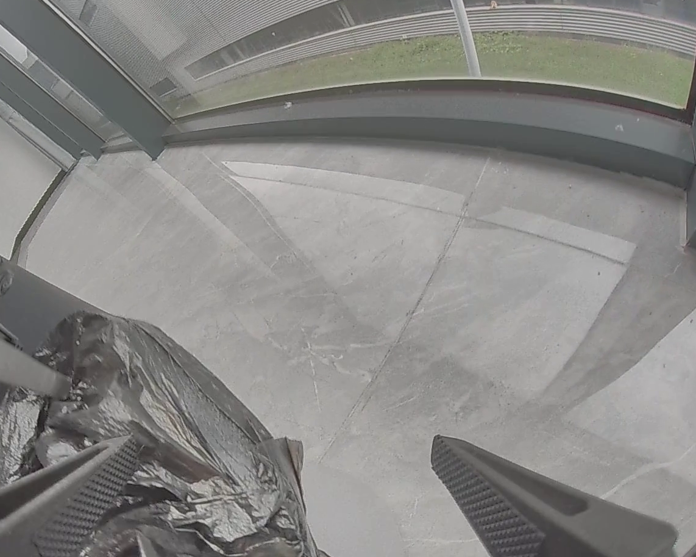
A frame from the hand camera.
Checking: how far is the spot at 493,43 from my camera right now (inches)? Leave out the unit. 14.2
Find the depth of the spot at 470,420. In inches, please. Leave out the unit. 11.2
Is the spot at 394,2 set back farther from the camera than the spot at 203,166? no
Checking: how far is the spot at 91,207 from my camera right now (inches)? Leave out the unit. 48.4
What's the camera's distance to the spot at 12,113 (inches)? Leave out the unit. 71.7
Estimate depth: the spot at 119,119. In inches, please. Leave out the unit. 35.0
